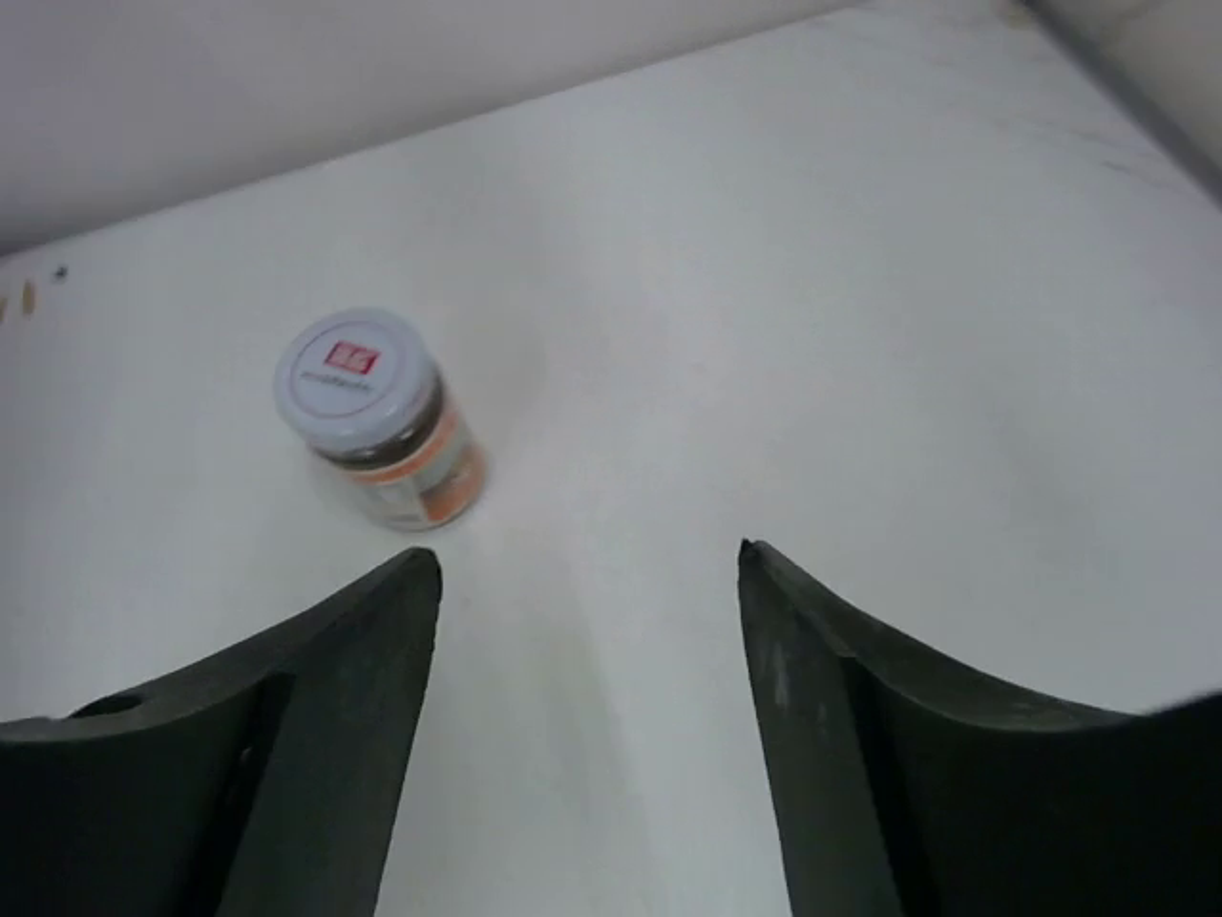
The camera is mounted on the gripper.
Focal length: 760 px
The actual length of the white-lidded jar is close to 10.3cm.
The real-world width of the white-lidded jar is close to 5.5cm.
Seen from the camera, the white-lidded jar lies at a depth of 28.7cm.
